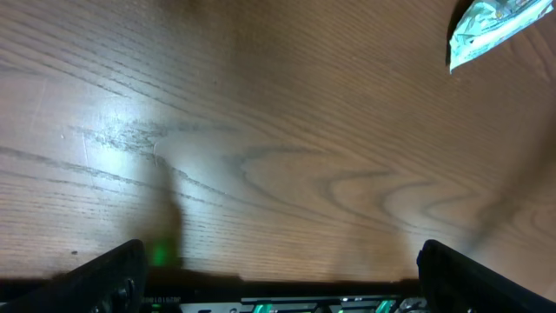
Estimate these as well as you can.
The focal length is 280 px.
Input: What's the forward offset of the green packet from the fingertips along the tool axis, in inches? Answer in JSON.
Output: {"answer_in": 9.6}
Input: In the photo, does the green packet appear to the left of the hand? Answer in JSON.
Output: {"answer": false}
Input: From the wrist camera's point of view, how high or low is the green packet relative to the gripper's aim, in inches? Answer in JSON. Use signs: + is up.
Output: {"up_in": 2.9}
